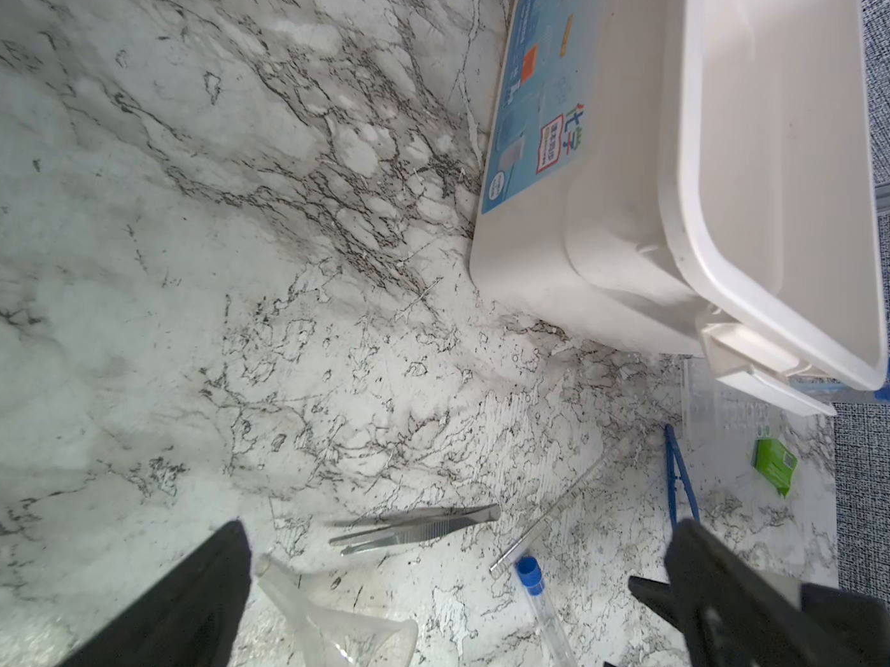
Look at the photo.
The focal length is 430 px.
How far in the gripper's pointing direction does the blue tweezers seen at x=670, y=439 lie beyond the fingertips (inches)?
9.9 in.
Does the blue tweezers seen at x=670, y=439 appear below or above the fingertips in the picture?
The blue tweezers seen at x=670, y=439 appears above the fingertips in the picture.
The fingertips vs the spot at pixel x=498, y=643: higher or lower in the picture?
The fingertips are higher in the picture.
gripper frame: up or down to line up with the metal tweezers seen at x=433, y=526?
Go down.
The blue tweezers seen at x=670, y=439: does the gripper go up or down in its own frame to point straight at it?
You'd move down.
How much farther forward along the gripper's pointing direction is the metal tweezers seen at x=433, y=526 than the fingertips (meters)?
0.119 m ahead.
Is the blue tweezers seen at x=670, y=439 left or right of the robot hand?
Right, that's it.
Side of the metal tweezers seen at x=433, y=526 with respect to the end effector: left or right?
Left, judging by the image.
